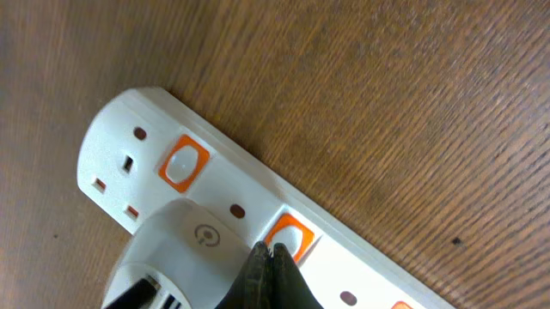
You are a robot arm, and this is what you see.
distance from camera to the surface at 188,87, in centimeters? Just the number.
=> 13.9
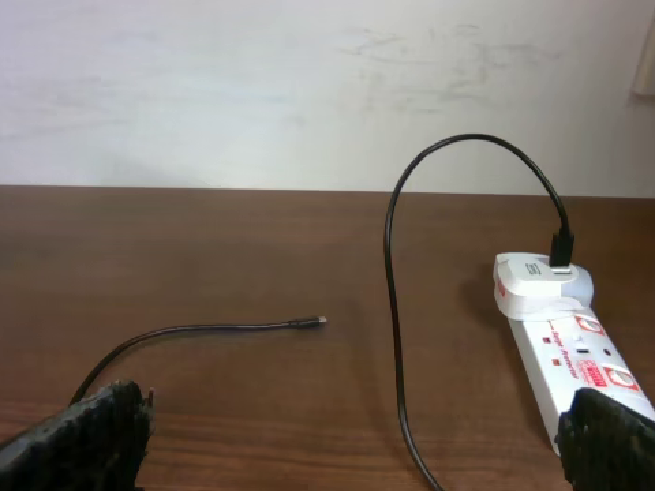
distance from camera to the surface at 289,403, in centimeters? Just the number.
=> 30.9
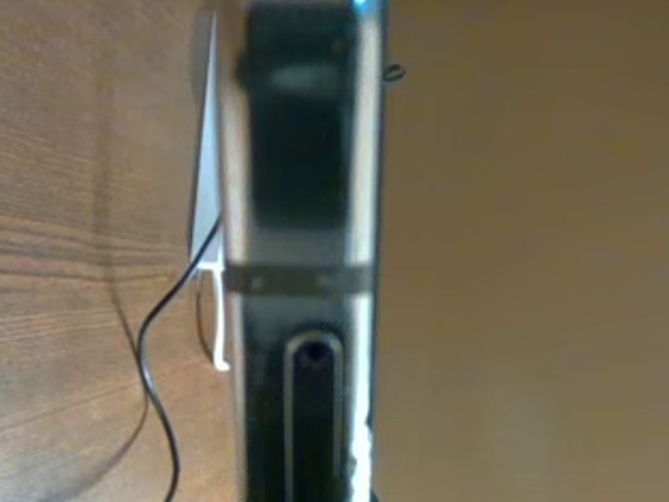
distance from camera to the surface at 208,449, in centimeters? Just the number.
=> 61.7
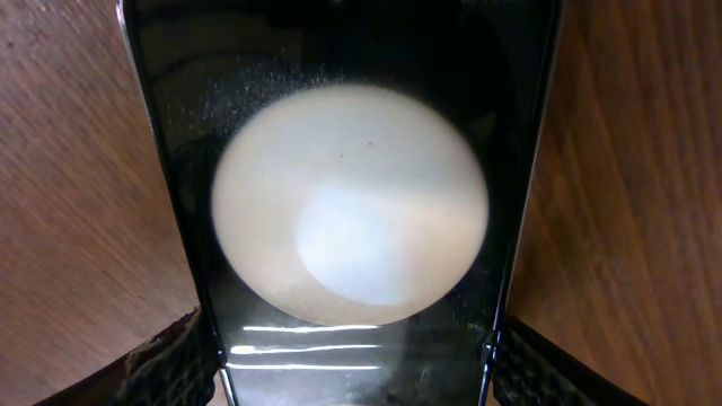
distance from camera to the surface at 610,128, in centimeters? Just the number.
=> 7.7
